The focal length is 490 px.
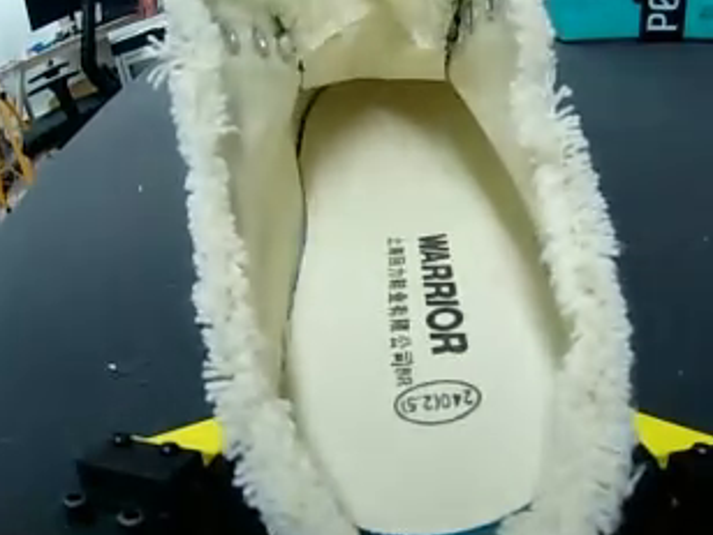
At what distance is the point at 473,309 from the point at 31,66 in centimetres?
298.5

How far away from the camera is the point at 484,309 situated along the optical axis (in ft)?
0.34

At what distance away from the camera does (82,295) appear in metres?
0.19

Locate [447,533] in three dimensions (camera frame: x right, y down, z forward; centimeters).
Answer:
(1.3, 4.2, 6.7)

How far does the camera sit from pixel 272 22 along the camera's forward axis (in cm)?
13.3

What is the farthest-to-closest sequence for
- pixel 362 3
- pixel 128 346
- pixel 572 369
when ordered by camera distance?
pixel 128 346 → pixel 362 3 → pixel 572 369

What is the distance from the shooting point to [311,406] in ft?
0.30

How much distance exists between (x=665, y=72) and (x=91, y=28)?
86.75 inches

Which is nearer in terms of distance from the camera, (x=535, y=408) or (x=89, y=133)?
(x=535, y=408)

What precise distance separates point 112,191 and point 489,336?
9.85 inches

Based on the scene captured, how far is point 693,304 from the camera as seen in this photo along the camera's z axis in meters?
0.13

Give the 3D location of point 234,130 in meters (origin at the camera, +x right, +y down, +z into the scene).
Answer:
(-0.027, -0.029, 0.102)

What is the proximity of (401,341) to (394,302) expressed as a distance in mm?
12

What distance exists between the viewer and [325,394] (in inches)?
3.69

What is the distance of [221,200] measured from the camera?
88 millimetres

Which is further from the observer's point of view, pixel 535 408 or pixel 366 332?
pixel 366 332

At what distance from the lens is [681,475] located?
0.06 m

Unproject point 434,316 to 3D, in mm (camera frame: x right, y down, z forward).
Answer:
(17, 11, 105)

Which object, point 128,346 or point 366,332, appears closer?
point 366,332

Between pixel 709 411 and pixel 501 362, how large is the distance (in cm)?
6.7

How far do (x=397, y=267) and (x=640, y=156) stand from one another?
0.531 feet

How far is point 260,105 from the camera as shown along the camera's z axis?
4.79 inches

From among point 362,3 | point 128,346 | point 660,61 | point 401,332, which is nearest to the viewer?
point 401,332
